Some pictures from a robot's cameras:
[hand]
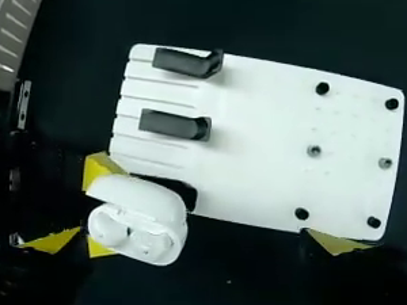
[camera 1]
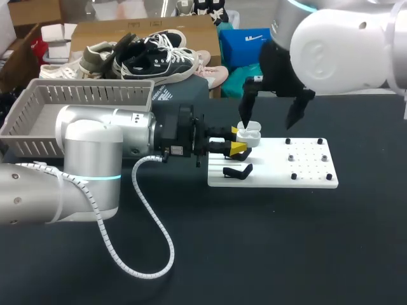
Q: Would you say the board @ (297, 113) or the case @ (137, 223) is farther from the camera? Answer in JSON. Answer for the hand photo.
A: {"value": "board"}
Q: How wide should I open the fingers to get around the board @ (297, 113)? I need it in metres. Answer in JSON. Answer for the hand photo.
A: {"value_m": 0.159}
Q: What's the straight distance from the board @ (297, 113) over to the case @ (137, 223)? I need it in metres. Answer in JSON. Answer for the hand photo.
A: {"value_m": 0.193}
